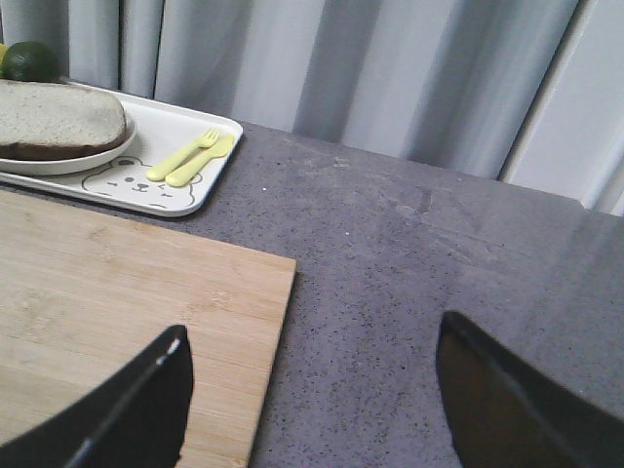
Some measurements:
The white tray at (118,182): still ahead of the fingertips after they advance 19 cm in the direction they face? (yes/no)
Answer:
yes
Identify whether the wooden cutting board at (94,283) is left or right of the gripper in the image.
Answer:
left
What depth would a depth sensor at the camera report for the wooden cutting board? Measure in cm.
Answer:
36.6 cm
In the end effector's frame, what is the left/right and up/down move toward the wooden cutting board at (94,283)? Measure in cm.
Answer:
left: 16.7 cm, down: 10.0 cm
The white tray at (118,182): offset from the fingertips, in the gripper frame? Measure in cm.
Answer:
left: 20.7 cm, down: 6.8 cm, forward: 39.2 cm
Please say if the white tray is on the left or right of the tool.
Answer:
left
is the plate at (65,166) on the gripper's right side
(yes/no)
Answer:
no
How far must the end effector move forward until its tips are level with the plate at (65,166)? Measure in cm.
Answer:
37.2 cm
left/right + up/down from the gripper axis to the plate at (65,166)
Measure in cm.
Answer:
left: 24.8 cm, down: 4.6 cm
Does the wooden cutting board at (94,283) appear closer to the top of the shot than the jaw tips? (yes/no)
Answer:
yes
